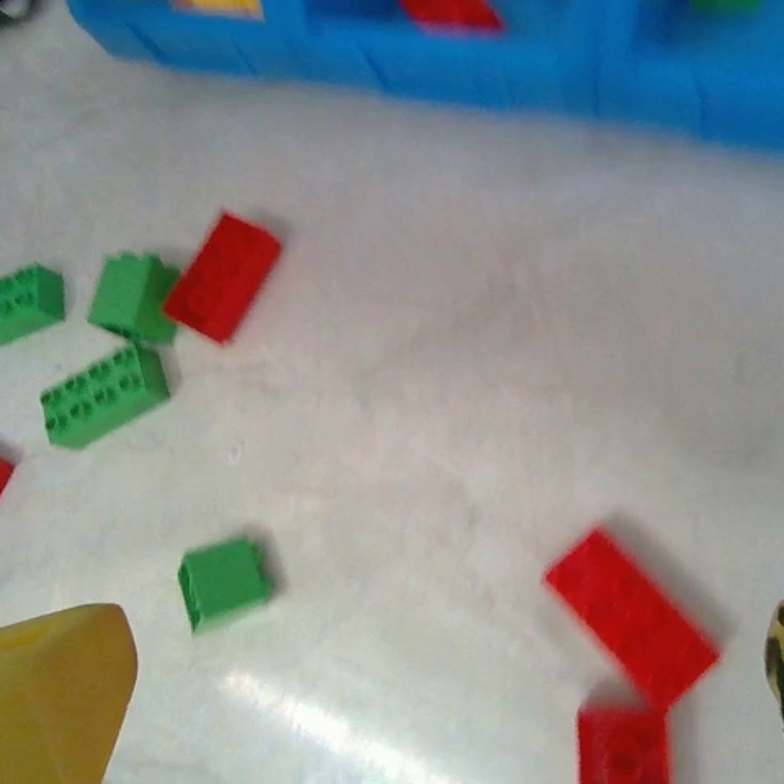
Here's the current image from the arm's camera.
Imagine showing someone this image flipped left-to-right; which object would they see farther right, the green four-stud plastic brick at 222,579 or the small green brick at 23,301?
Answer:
the small green brick
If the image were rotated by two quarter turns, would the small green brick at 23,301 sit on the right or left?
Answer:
right
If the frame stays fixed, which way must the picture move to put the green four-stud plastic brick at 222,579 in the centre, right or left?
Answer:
right
